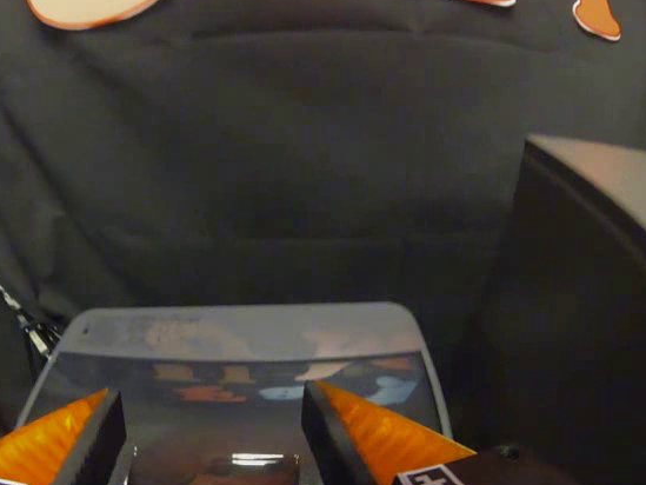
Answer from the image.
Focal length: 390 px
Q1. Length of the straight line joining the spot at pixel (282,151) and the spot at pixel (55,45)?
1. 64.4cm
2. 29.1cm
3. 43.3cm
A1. 3. 43.3cm

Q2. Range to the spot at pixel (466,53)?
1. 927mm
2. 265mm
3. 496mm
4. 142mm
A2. 3. 496mm

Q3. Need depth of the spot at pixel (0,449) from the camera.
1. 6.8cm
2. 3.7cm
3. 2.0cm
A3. 1. 6.8cm

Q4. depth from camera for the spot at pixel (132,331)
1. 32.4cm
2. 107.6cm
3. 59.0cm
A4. 1. 32.4cm

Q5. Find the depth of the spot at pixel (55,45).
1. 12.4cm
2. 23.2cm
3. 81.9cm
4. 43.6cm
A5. 4. 43.6cm

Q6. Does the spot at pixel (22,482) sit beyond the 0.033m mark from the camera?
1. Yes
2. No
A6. 1. Yes

